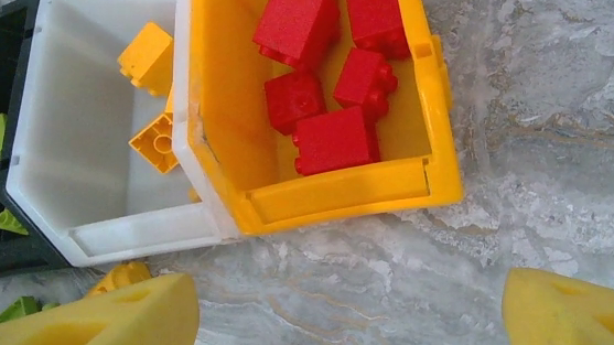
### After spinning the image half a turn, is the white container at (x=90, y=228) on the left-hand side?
no

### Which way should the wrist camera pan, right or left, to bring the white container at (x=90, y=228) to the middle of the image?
left

